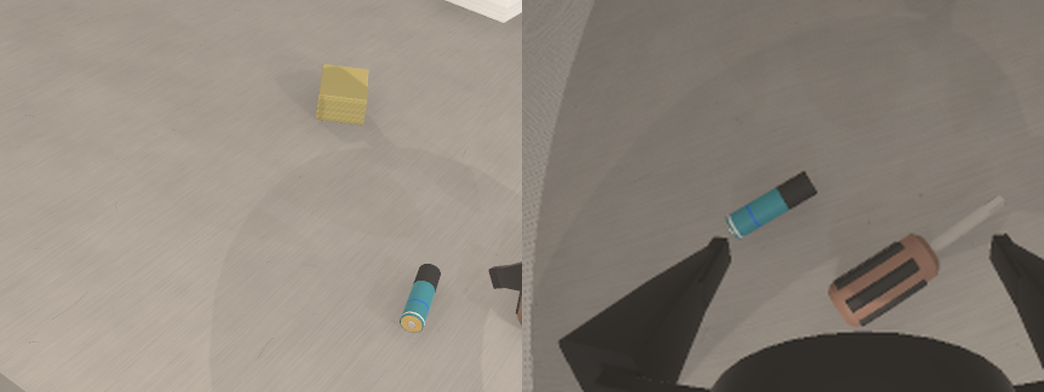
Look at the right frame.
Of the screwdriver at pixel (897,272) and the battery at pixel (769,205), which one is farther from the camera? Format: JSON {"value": "battery"}
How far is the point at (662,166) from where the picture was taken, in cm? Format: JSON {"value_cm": 26.7}
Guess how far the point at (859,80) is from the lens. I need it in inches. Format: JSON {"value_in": 9.9}
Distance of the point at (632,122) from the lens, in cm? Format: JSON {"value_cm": 29.8}
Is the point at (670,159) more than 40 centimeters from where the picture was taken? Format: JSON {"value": false}
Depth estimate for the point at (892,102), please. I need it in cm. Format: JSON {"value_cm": 23.6}
